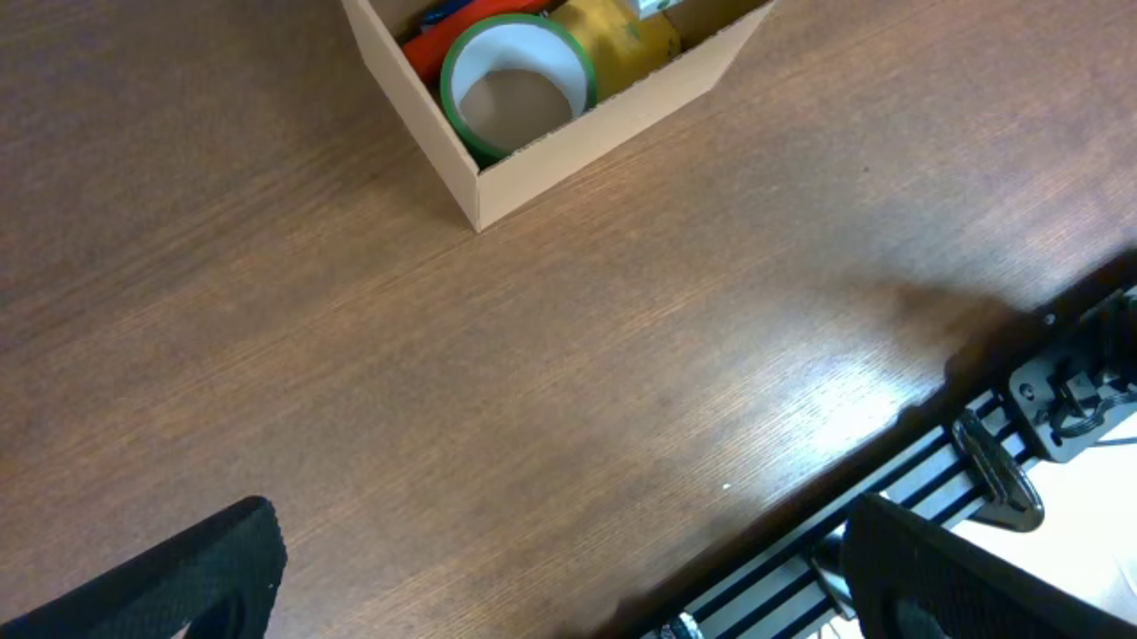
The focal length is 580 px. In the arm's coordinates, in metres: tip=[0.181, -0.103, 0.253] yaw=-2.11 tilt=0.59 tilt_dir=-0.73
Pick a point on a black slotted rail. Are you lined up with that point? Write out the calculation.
Black slotted rail: pixel (962, 471)
Spot straight below the gripper: (513, 426)
Error right in the picture ≈ 0.298 m
Error up in the picture ≈ -0.028 m
Picture right, in the arm's axes = (cos(yaw), sin(yaw)) = (cos(-2.11), sin(-2.11)) = (-0.513, -0.858)
Picture up, in the arm's axes = (-sin(yaw), cos(yaw)) = (0.858, -0.513)
Move = error right × picture right + error up × picture up = 0.298 × (-0.513, -0.858) + (-0.028) × (0.858, -0.513) = (-0.177, -0.241) m
Goal = tip + move = (0.181, -0.103) + (-0.177, -0.241) = (0.004, -0.344) m
Length of the move = √((-0.177)² + (-0.241)²) = 0.299 m
Lined up (within 0.02 m)? 0.299 ≥ 0.02, so no
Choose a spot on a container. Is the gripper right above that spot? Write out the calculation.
Container: pixel (587, 123)
Spot straight below the gripper: (513, 426)
Error right in the picture ≈ 0.031 m
Error up in the picture ≈ 0.157 m
Picture right, in the arm's axes = (cos(yaw), sin(yaw)) = (cos(-2.11), sin(-2.11)) = (-0.513, -0.858)
Picture up, in the arm's axes = (-sin(yaw), cos(yaw)) = (0.858, -0.513)
Move = error right × picture right + error up × picture up = 0.031 × (-0.513, -0.858) + 0.157 × (0.858, -0.513) = (0.119, -0.107) m
Goal = tip + move = (0.181, -0.103) + (0.119, -0.107) = (0.300, -0.210) m
Length of the move = √(0.119² + (-0.107)²) = 0.160 m
Lined up (within 0.02 m)? 0.160 ≥ 0.02, so no
